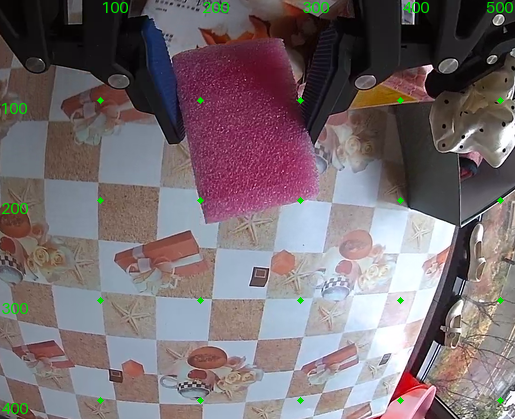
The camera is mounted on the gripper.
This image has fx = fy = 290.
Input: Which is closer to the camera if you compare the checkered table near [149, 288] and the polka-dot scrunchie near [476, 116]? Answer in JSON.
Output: {"result": "polka-dot scrunchie"}
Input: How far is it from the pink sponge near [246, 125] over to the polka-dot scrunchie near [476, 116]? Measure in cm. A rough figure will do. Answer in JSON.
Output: {"result_cm": 12}
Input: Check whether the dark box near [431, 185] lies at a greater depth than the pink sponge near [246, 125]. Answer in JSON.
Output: {"result": true}
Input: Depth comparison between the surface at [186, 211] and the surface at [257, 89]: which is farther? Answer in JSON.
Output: {"result": "surface at [186, 211]"}
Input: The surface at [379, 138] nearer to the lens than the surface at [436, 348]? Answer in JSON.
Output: {"result": true}
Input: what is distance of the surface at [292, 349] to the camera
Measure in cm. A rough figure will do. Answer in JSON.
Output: {"result_cm": 37}
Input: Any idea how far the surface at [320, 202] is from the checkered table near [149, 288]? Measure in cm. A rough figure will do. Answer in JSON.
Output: {"result_cm": 22}
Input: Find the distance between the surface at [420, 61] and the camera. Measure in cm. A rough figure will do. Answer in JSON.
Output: {"result_cm": 7}
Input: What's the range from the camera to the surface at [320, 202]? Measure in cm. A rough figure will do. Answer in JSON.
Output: {"result_cm": 33}
